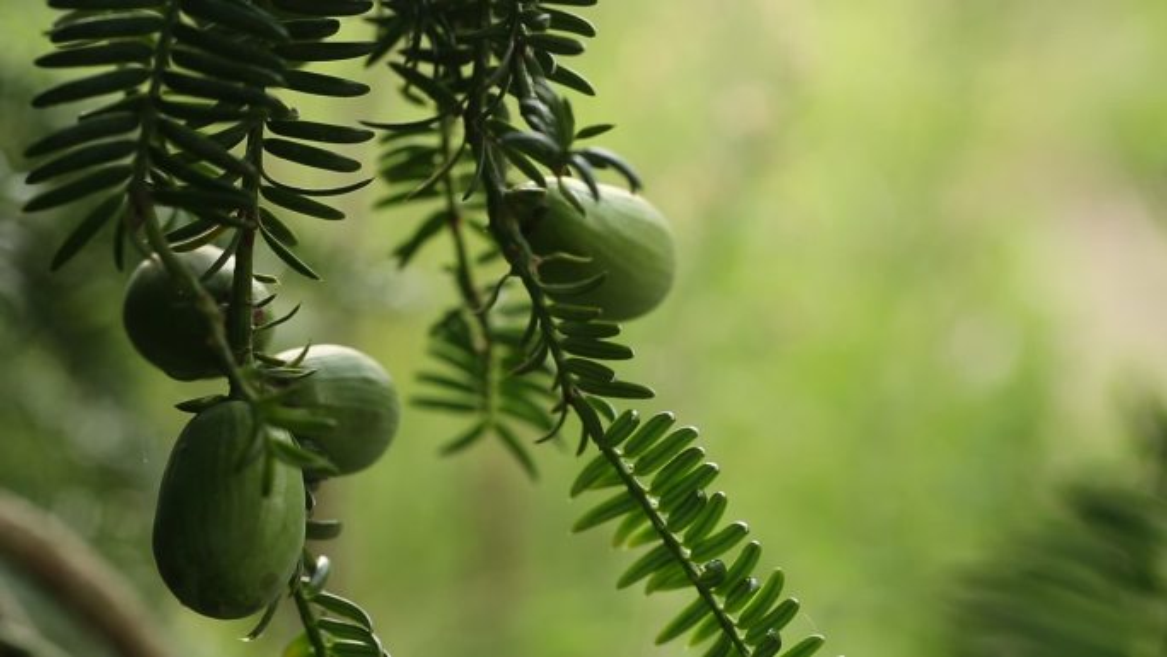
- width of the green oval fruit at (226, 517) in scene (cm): 2
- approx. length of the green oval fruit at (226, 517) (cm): 3
